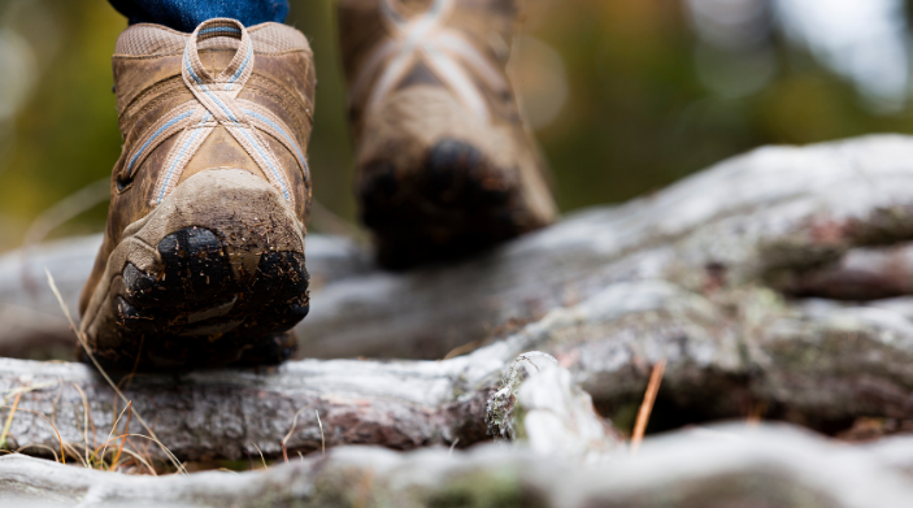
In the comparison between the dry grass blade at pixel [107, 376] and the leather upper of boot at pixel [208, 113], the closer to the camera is the leather upper of boot.
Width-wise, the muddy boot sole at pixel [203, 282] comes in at 9.9 cm.
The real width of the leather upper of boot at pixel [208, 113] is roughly 11.2 cm.
